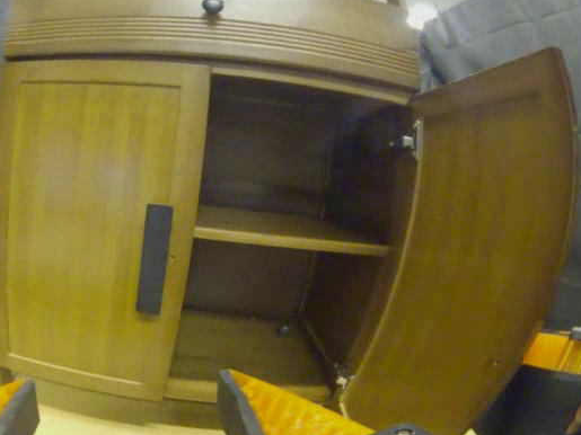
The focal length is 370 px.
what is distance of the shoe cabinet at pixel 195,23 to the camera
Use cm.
~39.6 centimeters

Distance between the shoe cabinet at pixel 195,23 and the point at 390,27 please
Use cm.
~28.8 centimeters

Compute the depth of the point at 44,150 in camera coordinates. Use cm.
~36.2 centimeters

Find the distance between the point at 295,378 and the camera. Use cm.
~61.4 centimeters

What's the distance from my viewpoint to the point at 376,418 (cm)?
~42.4 centimeters

